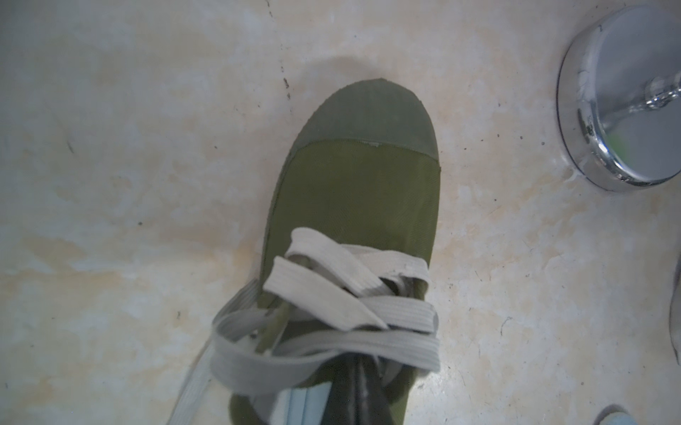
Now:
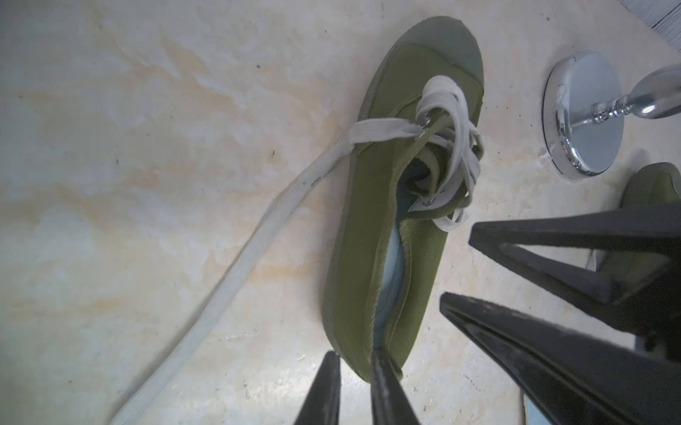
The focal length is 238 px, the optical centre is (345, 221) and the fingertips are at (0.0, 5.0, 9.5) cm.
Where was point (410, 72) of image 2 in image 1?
[312, 184]
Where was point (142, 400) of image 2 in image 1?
out of view
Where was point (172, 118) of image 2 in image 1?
[55, 318]
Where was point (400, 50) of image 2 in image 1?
[295, 159]
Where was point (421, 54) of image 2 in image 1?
[325, 151]
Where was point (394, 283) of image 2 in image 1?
out of view
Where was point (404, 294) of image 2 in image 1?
out of view
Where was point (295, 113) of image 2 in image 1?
[196, 258]
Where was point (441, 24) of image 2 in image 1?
[352, 98]
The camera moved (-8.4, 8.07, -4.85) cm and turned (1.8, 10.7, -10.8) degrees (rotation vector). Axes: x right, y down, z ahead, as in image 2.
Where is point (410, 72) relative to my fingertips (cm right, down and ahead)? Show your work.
Same point in image 1: (312, 184)
Lens distortion: small
Corrected for the turn = (312, 184) rotated by (-1.8, -10.7, 10.8) degrees = (273, 180)
Disparity in x = 273 - 410 = -137 px
Pixels from centre = 273 - 345 = -72 px
Depth = (focal length * move right - pixels from centre * move ahead) / disparity = (238 * (-8.4) - (-72) * (-4.85)) / (-137) = (-1999.2 - 349.2) / (-137) = -2348.4 / (-137) = 17.1 cm
Right of the camera ≈ 4.7 cm
Down from the camera ≈ -10.0 cm
From the fingertips = (right, down, depth) - fingertips = (4.7, -10.0, 17.1) - (0.0, 5.0, 9.5) = (4.7, -15.0, 7.6) cm
Between the fingers? no
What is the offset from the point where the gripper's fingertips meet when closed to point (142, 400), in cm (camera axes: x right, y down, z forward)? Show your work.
Same point in image 1: out of view, so can't triangulate
Depth ≈ 14.2 cm
Right of the camera ≈ -12.2 cm
Down from the camera ≈ 10.0 cm
From the fingertips = (right, down, depth) - fingertips = (-12.2, 10.0, 14.2) - (0.0, 5.0, 9.5) = (-12.2, 5.0, 4.7) cm
Between the fingers? no
